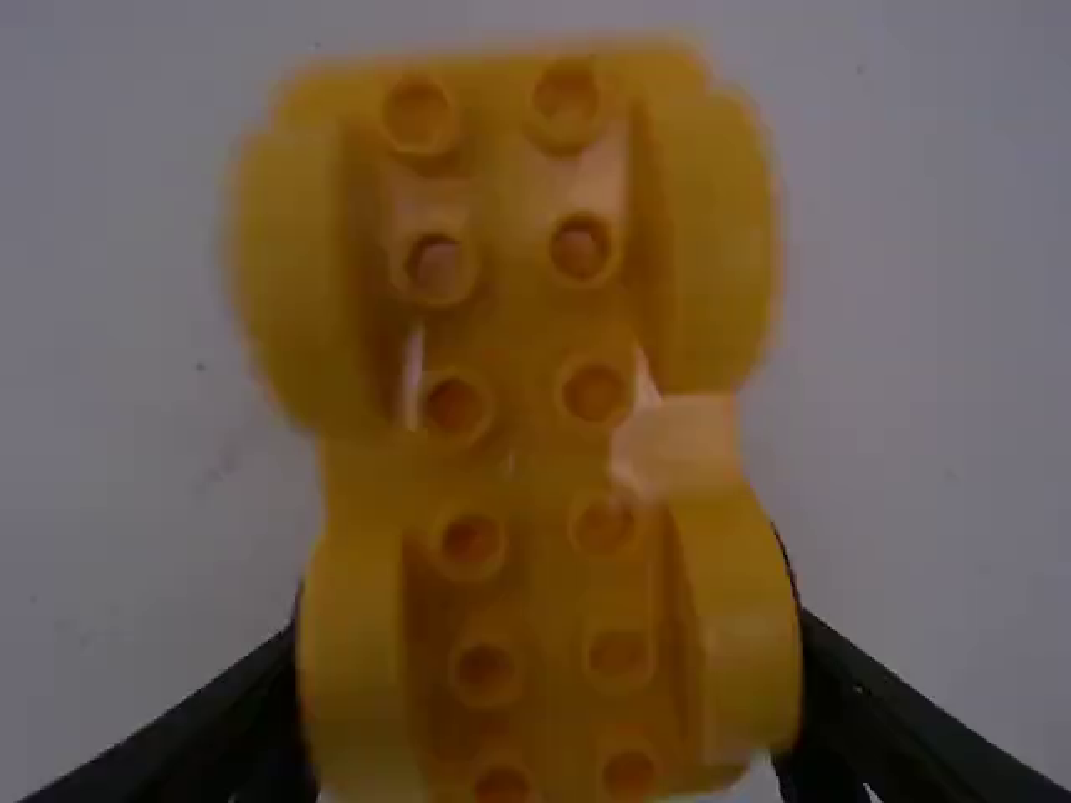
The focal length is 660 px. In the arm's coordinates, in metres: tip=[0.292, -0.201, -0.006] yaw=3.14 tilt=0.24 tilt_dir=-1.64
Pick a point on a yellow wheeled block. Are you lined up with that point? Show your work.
Yellow wheeled block: at (499, 251)
Where the gripper would land: (553, 644)
Gap right in the picture ≈ -0.006 m
Gap up in the picture ≈ 0.055 m
Picture right, in the arm's axes = (cos(yaw), sin(yaw)) = (cos(3.14), sin(3.14)) = (-1.000, 0.002)
Picture up, in the arm's axes = (-sin(yaw), cos(yaw)) = (-0.002, -1.000)
Move = gap right · picture right + gap up · picture up = -0.006 · (-1.000, 0.002) + 0.055 · (-0.002, -1.000) = (0.006, -0.055) m
Goal = tip + move = (0.292, -0.201) + (0.006, -0.055) = (0.298, -0.256) m
Distance to move = √(0.006² + (-0.055)²) = 0.055 m
Lined up (within 0.02 m)? 0.055 ≥ 0.02, so no
